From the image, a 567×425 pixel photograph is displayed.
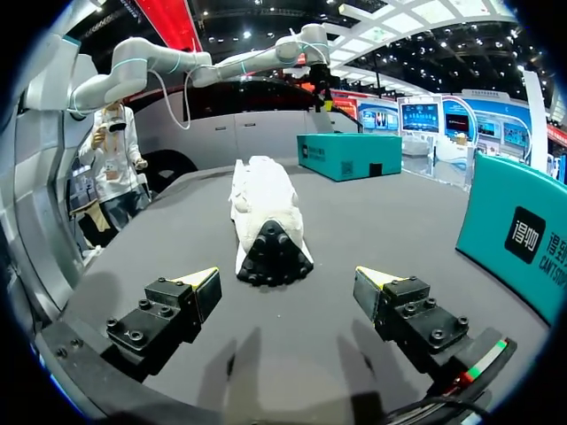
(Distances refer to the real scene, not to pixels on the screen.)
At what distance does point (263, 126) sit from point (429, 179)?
243.9 cm

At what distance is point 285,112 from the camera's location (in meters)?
2.563

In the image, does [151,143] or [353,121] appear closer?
[151,143]

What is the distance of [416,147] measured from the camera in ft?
16.926

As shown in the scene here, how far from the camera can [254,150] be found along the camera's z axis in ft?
8.698

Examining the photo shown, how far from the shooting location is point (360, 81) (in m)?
5.109

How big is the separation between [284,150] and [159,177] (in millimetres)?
1969

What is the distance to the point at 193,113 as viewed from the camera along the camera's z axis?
2.254m

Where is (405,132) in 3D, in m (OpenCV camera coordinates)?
(4.409, -2.677, 5.681)

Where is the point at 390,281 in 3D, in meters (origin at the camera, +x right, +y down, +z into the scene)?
(0.048, 0.037, 0.074)

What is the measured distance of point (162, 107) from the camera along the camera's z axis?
6.733ft

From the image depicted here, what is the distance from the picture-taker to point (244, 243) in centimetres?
19.2

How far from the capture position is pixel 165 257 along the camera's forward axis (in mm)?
244

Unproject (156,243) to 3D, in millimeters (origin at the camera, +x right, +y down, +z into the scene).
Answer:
(-245, 74, 284)

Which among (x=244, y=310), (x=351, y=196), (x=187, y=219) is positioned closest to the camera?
(x=244, y=310)

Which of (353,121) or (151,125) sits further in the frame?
(353,121)

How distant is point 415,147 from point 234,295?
700.7 cm

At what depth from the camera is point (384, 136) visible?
0.541m

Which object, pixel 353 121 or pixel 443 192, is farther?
pixel 353 121

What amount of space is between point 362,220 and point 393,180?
319mm

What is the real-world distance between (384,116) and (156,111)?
261.59 inches

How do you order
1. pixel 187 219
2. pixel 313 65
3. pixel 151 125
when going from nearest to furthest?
pixel 187 219 < pixel 313 65 < pixel 151 125

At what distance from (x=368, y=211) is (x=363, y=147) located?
274 mm
